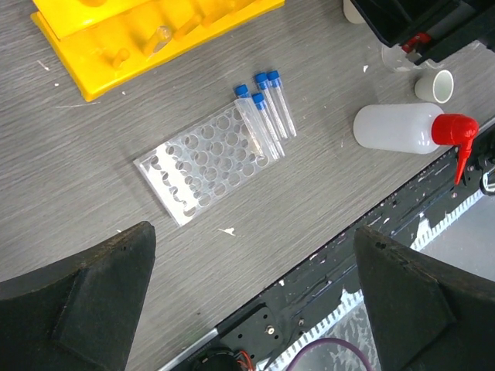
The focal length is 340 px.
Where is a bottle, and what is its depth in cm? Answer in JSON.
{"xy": [401, 127], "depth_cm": 38.2}
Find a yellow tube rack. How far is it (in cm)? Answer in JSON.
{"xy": [114, 38], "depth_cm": 29.5}
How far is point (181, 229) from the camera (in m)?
0.372
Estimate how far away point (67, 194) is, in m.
0.313
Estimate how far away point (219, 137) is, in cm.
36.6
